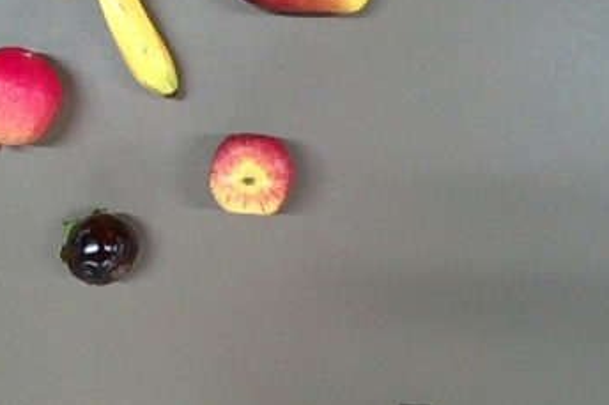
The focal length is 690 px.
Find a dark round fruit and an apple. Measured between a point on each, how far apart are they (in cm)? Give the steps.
Dark round fruit: at (100, 252), depth ~ 56.4 cm
Apple: at (250, 177), depth ~ 53.0 cm
Difference in the image plane ~ 13.7 cm
Depth difference = 56.4 - 53.0 = 3.4 cm
Straight-line distance = sqrt(difference in the image plane**2 + depth difference**2) = sqrt(13.7**2 + 3.4**2) = 14.1 cm
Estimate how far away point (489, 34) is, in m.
0.56
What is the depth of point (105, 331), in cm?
62.0
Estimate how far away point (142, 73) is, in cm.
56.0
